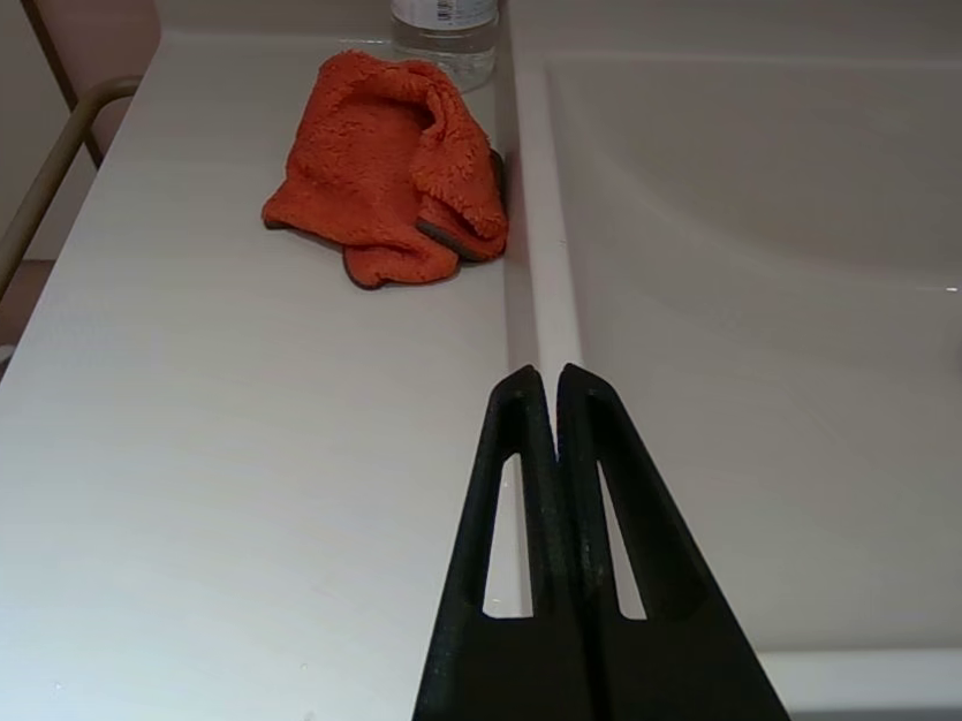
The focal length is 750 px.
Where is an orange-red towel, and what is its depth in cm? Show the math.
Position in the image: (387, 191)
Edge pixels: (359, 286), (445, 77)
Size in pixels = √((445 - 359)² + (286 - 77)²) = 226 px
True size ≈ 10.6 cm
Distance from the camera = focal length × true size / size in pixels = 750 × 10.6 / 226 = 35.2 cm
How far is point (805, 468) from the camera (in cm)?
37.0
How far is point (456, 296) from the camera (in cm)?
36.1
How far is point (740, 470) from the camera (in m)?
0.363
